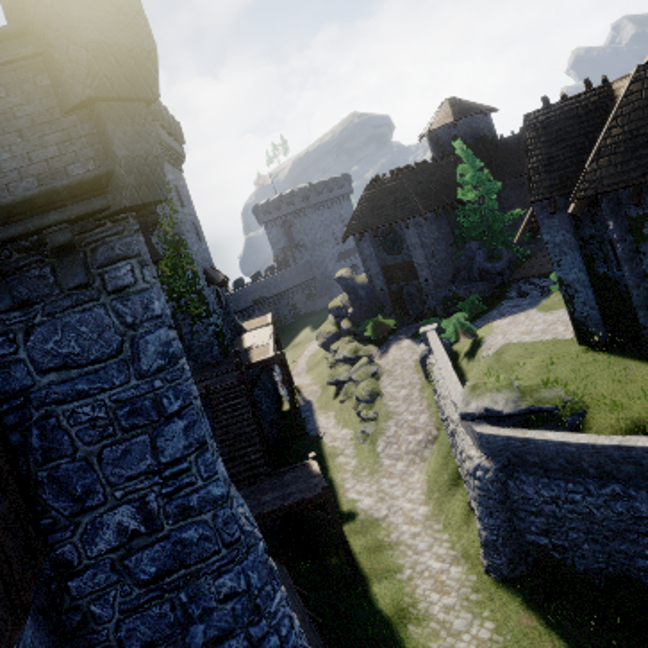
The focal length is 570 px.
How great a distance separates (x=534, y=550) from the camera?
18.6 metres

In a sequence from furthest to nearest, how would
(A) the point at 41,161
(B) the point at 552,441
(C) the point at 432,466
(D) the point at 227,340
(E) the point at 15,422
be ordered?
(D) the point at 227,340
(C) the point at 432,466
(B) the point at 552,441
(E) the point at 15,422
(A) the point at 41,161

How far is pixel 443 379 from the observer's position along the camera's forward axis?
27.5 meters

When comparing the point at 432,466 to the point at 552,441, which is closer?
the point at 552,441

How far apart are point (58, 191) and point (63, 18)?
6.87 feet

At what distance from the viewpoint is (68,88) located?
645 centimetres

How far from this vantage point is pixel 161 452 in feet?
25.7

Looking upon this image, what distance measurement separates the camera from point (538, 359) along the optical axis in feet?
79.0

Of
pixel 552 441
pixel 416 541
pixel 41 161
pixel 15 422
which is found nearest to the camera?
pixel 41 161

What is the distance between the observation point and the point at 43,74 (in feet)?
21.3

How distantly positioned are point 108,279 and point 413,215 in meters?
34.0

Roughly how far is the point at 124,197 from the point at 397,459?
954 inches

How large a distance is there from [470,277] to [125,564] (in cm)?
3435

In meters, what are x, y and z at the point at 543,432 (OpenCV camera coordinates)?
(6.16, 3.03, 18.25)

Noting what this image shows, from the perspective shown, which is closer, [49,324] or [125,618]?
[49,324]

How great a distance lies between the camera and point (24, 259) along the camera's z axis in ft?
23.1

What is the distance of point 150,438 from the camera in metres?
7.77

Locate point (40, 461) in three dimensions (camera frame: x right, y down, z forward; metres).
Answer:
(-3.79, 1.83, 7.31)

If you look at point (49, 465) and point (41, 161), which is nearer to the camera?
point (41, 161)

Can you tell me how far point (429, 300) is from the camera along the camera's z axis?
135 ft

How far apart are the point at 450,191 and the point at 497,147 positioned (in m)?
8.96

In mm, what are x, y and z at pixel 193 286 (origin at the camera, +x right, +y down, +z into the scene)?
(-8081, -2350, 34285)

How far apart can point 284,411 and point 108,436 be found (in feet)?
113
